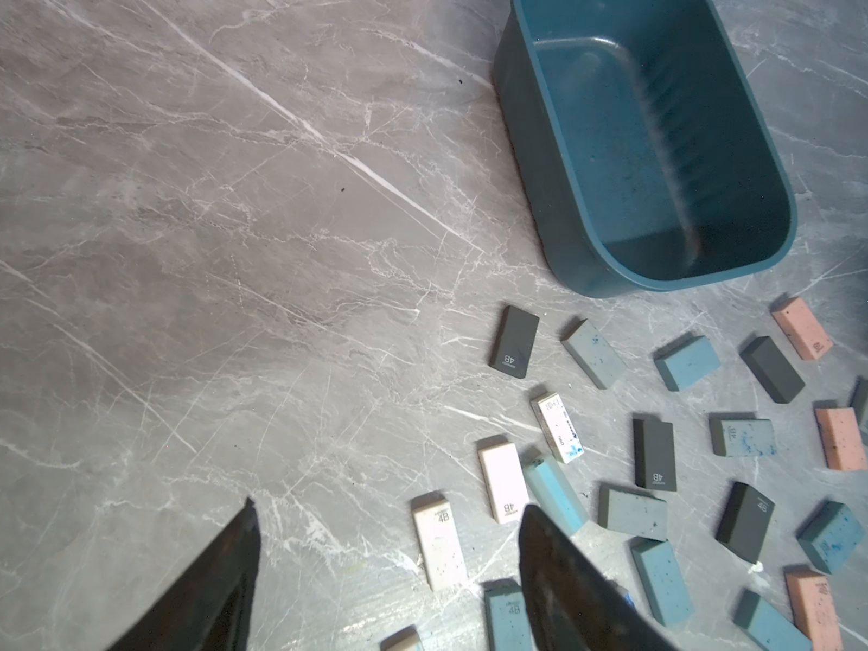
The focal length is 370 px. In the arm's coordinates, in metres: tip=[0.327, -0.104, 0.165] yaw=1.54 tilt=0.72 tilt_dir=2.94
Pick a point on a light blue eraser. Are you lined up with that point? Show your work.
Light blue eraser: at (688, 362)
Going straight down, the gripper lands at: (360, 458)
Gap right in the image ~ 0.247 m
Gap up in the image ~ 0.062 m
Image right, in the arm's axes = (cos(yaw), sin(yaw)) = (cos(1.54), sin(1.54)) = (0.031, 1.000)
Image up, in the arm's axes = (-sin(yaw), cos(yaw)) = (-1.000, 0.031)
Move = gap right * image right + gap up * image up = 0.247 * (0.031, 1.000) + 0.062 * (-1.000, 0.031) = (-0.054, 0.249) m
Target = tip + move = (0.327, -0.104) + (-0.054, 0.249) = (0.273, 0.145) m
Length of the move = sqrt((-0.054)**2 + 0.249**2) = 0.255 m
Lined up (within 0.02 m)? 0.255 >= 0.02, so no
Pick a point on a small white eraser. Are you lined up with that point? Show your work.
Small white eraser: at (499, 459)
Going straight down, the gripper lands at: (360, 458)
Gap right in the image ~ 0.093 m
Gap up in the image ~ -0.001 m
Image right, in the arm's axes = (cos(yaw), sin(yaw)) = (cos(1.54), sin(1.54)) = (0.031, 1.000)
Image up, in the arm's axes = (-sin(yaw), cos(yaw)) = (-1.000, 0.031)
Move = gap right * image right + gap up * image up = 0.093 * (0.031, 1.000) + (-0.001) * (-1.000, 0.031) = (0.004, 0.093) m
Target = tip + move = (0.327, -0.104) + (0.004, 0.093) = (0.331, -0.011) m
Length of the move = sqrt(0.004**2 + 0.093**2) = 0.093 m
Lined up (within 0.02 m)? 0.093 >= 0.02, so no
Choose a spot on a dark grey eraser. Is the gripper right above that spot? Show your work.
Dark grey eraser: at (764, 358)
Going straight down, the gripper lands at: (360, 458)
Gap right in the image ~ 0.317 m
Gap up in the image ~ 0.066 m
Image right, in the arm's axes = (cos(yaw), sin(yaw)) = (cos(1.54), sin(1.54)) = (0.031, 1.000)
Image up, in the arm's axes = (-sin(yaw), cos(yaw)) = (-1.000, 0.031)
Move = gap right * image right + gap up * image up = 0.317 * (0.031, 1.000) + 0.066 * (-1.000, 0.031) = (-0.056, 0.319) m
Target = tip + move = (0.327, -0.104) + (-0.056, 0.319) = (0.271, 0.215) m
Length of the move = sqrt((-0.056)**2 + 0.319**2) = 0.324 m
Lined up (within 0.02 m)? 0.324 >= 0.02, so no
